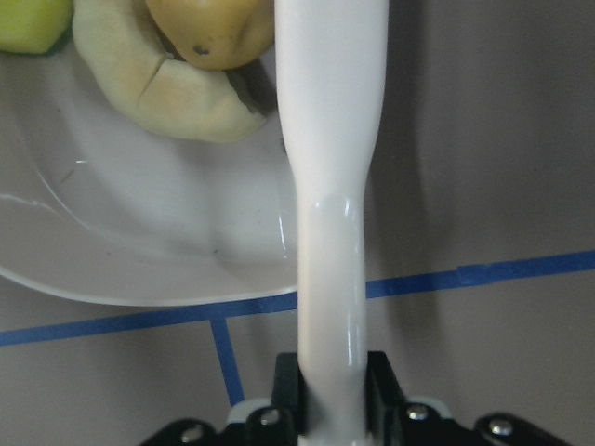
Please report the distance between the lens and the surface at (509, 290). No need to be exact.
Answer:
22 centimetres
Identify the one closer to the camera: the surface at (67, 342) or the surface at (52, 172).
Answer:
the surface at (52, 172)
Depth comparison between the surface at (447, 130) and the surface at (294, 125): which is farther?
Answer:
the surface at (447, 130)
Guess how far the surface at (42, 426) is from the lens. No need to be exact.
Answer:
30 centimetres
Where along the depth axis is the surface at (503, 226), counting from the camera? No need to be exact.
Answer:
22 centimetres
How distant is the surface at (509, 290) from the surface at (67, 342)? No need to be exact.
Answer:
27 centimetres
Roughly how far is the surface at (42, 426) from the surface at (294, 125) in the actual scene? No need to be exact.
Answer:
29 centimetres
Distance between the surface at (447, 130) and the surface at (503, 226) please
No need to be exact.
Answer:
6 centimetres
